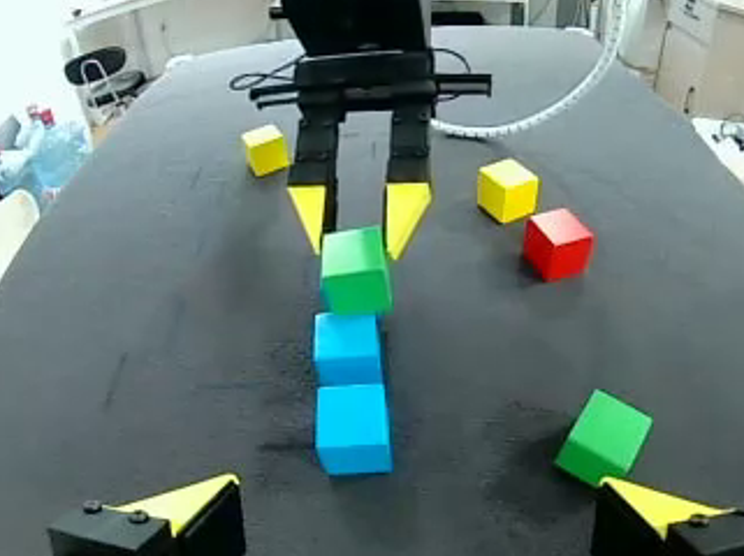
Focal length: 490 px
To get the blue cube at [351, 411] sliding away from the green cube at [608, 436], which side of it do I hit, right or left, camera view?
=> Right
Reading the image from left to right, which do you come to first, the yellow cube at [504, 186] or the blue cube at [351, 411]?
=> The blue cube
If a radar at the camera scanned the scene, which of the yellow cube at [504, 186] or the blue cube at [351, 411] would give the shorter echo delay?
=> The blue cube
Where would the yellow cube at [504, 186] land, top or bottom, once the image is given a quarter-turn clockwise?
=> Bottom
